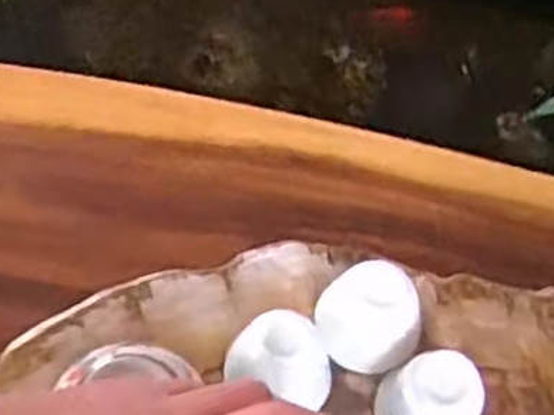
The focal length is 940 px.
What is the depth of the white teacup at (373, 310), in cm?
46.5
